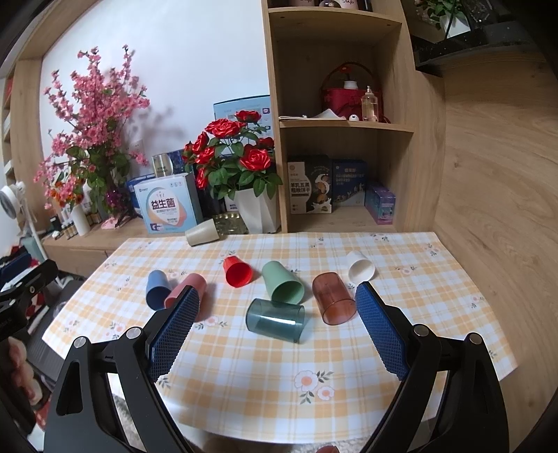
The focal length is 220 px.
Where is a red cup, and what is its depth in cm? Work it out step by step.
Position in the image: (239, 273)
Edges: (225, 273), (251, 268)
Size in pixels = sqrt((251 - 225)**2 + (273 - 268)**2) = 26 px
True size ~ 6.5 cm
Distance = focal length * true size / size in pixels = 220 * 6.5 / 26 = 55.0 cm
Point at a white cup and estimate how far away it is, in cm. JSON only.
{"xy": [361, 268], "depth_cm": 48.6}
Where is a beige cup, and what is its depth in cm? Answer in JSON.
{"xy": [204, 233], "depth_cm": 67.9}
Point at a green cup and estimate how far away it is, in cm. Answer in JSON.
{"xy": [276, 320], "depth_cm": 34.1}
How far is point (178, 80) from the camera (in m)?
0.794
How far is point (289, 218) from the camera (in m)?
0.730
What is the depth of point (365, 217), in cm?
83.2
